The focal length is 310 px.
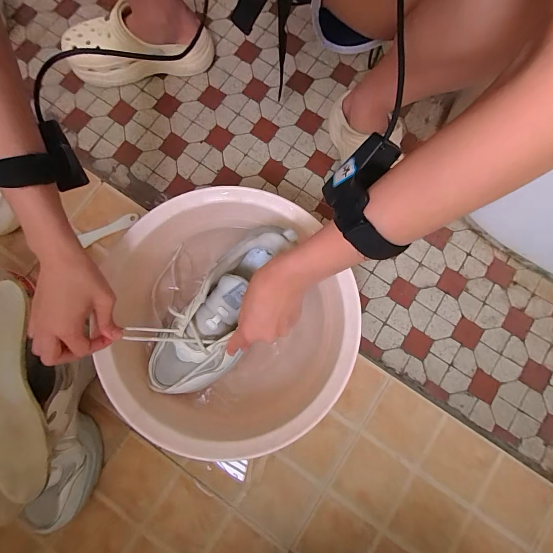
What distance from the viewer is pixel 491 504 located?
0.484 m

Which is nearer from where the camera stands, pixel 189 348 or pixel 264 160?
pixel 189 348

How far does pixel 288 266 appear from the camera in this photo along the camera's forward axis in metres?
0.296

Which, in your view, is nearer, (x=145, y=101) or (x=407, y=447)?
(x=407, y=447)

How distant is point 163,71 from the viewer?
1.931ft

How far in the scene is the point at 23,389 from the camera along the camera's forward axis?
0.361 m

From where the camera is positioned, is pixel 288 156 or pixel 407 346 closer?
pixel 407 346

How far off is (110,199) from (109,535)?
532 millimetres

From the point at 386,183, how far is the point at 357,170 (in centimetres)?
5.6

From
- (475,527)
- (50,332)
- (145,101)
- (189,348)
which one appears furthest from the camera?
(145,101)

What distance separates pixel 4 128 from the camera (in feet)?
0.860

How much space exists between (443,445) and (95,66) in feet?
2.838

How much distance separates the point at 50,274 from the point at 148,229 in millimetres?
140

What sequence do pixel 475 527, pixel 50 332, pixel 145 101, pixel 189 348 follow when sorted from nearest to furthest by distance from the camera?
pixel 50 332, pixel 189 348, pixel 475 527, pixel 145 101

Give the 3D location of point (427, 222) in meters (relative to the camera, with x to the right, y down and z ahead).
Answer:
(0.099, -0.036, 0.210)

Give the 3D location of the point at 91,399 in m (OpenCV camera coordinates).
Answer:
(-0.288, 0.189, 0.481)

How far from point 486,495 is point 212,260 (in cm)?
55.3

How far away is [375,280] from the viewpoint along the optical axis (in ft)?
1.772

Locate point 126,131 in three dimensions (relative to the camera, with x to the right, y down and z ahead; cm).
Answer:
(-28.4, -27.6, 58.4)

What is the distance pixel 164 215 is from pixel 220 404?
28.1 cm

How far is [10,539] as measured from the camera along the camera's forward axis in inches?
18.37

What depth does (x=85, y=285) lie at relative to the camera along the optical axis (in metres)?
0.338

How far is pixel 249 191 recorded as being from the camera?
1.437 ft
